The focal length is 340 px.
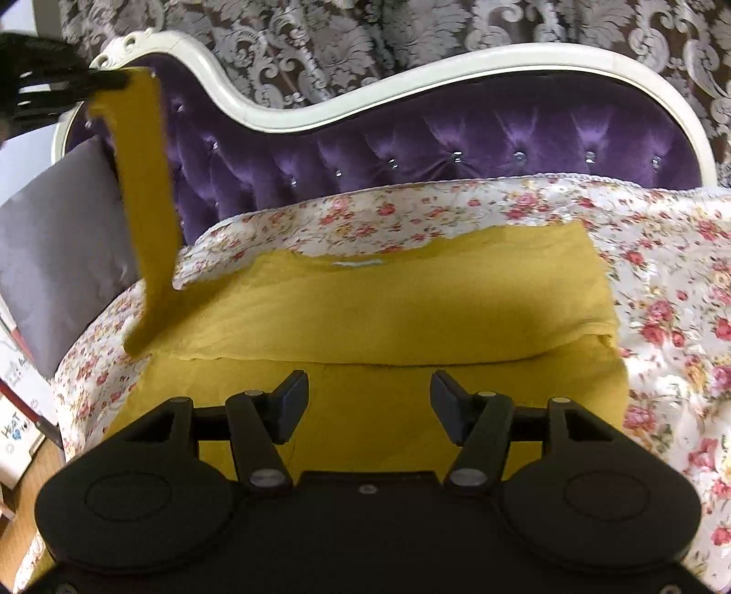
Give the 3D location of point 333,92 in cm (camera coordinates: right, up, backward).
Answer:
(-5.9, 33.8, -48.0)

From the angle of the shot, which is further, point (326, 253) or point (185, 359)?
point (326, 253)

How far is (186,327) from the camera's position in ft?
1.070

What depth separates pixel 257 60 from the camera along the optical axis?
0.452 metres

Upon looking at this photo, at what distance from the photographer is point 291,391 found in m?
0.110

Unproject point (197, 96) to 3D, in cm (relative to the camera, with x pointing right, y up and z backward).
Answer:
(-33.3, 39.6, -51.3)

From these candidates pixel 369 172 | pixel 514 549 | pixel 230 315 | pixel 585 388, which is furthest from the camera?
pixel 369 172

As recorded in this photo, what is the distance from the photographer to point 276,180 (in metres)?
0.554

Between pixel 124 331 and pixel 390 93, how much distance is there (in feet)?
1.663

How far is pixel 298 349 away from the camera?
0.253m

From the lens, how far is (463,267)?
275 millimetres

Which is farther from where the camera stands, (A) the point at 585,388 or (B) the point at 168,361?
(B) the point at 168,361

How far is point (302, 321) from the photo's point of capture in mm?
278

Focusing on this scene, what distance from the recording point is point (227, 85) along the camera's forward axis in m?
0.511

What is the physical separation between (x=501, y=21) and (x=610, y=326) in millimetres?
392

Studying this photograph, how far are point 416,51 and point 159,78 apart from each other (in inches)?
20.35

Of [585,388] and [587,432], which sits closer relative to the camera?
[587,432]

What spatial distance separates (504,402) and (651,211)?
360 millimetres

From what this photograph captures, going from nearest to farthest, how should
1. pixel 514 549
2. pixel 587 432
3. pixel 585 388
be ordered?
pixel 514 549 → pixel 587 432 → pixel 585 388

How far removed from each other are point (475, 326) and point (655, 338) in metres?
0.130

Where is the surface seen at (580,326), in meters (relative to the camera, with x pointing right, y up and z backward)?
(0.132, -0.017, -0.183)

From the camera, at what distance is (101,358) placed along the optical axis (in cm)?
35.9

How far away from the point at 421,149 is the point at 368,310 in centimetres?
26.9
